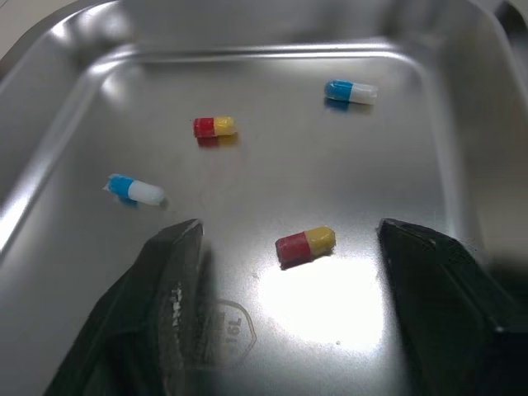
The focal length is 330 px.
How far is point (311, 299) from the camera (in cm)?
9.9
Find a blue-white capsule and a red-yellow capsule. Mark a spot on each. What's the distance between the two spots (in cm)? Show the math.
Blue-white capsule: at (338, 90), depth ≈ 13.7 cm
Red-yellow capsule: at (303, 247), depth ≈ 10.3 cm
Gap in the image plane ≈ 6.4 cm
Depth gap = 13.7 − 10.3 = 3.4 cm
Total distance = √(gap in the image plane² + depth gap²) = √(6.4² + 3.4²) = 7.2 cm
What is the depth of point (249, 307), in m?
0.100
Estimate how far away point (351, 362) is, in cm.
8.8
